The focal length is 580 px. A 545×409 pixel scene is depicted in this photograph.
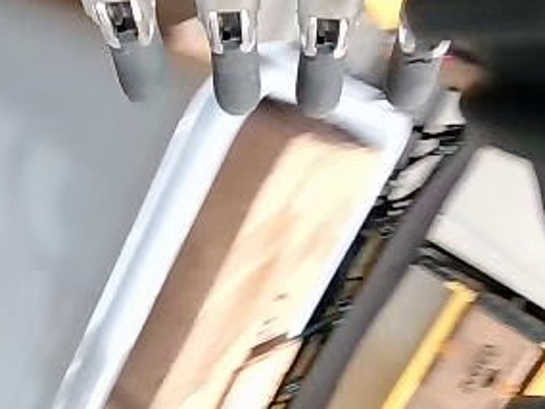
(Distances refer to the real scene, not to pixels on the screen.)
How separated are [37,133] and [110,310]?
0.136 m

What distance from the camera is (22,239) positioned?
0.401 metres

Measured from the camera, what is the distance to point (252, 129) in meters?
0.375

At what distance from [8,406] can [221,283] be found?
0.556 feet

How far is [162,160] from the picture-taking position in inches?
13.35

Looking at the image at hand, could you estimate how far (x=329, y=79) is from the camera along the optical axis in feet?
0.532

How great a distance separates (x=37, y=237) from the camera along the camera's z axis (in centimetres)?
39.4

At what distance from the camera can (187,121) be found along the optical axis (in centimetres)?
32.8

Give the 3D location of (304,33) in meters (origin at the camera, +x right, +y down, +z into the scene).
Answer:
(0.008, -0.045, 0.151)

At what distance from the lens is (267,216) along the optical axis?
0.404m

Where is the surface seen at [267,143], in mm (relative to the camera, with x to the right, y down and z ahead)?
(-3, -40, 374)

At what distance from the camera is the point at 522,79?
6.5 cm

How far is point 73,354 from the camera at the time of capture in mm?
372

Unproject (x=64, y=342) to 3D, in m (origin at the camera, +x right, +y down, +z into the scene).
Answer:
(-0.135, 0.090, 0.376)
